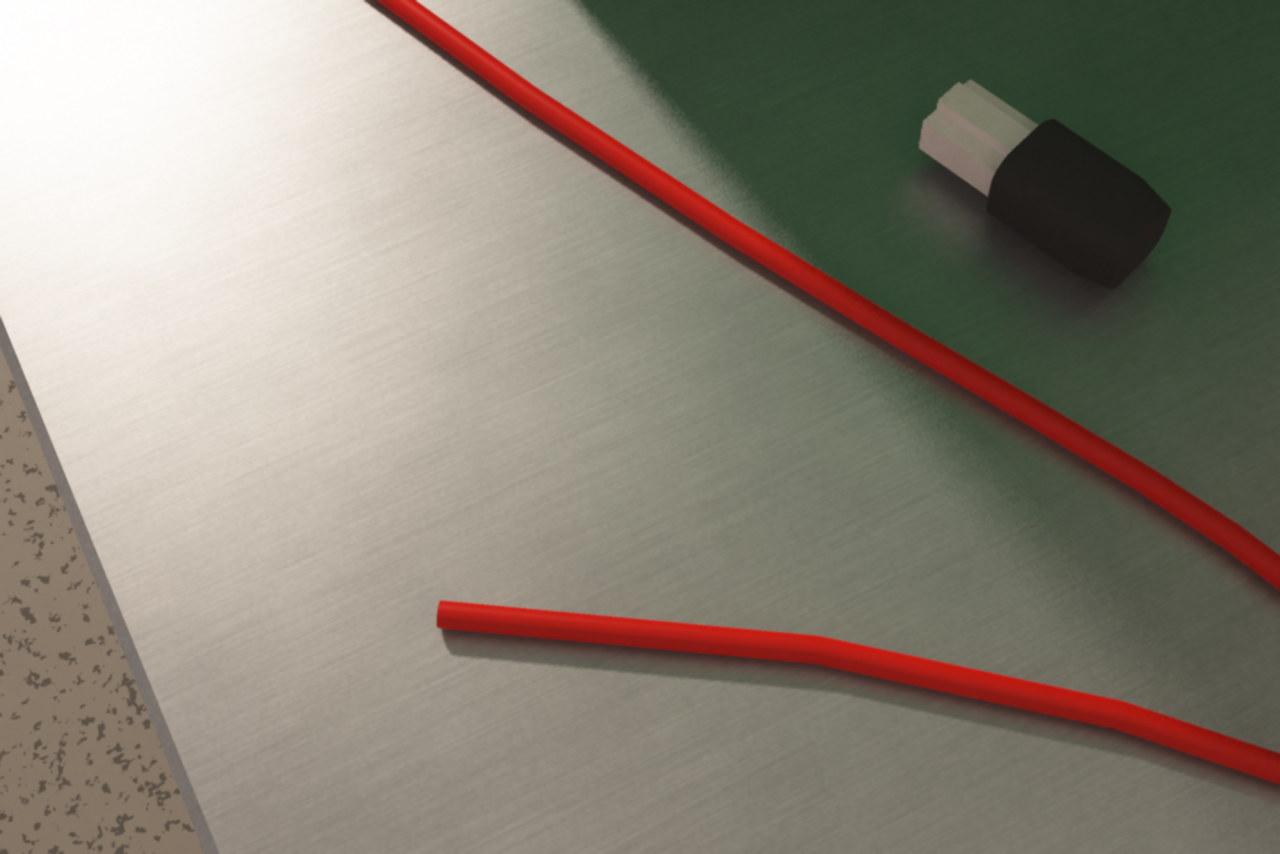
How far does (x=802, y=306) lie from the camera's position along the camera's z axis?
281mm

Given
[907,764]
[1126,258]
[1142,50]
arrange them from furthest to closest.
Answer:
1. [1142,50]
2. [1126,258]
3. [907,764]

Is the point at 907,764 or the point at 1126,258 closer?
the point at 907,764

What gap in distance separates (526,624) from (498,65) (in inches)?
3.93

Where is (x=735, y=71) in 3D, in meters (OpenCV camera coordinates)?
(0.016, -0.059, 0.304)

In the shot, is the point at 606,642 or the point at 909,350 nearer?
the point at 606,642

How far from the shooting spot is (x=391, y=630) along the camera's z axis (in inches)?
10.10

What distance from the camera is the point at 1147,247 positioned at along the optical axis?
27.8cm

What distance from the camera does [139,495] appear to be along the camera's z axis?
0.880ft

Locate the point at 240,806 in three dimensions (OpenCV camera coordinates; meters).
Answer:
(-0.054, 0.051, 0.245)

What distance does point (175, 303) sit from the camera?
0.933 feet

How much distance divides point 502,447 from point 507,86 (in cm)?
6.6

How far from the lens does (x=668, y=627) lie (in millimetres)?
251

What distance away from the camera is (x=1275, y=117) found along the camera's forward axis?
296 millimetres

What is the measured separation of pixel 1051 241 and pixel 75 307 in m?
0.151

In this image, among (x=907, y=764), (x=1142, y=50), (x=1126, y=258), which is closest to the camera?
(x=907, y=764)

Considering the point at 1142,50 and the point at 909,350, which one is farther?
the point at 1142,50

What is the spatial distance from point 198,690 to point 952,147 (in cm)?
13.9

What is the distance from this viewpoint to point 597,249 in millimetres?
287

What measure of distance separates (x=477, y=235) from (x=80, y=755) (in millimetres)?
866

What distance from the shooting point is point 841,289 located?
0.910ft

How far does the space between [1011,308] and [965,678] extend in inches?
2.49

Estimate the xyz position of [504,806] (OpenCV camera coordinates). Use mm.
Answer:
(-18, 51, 244)
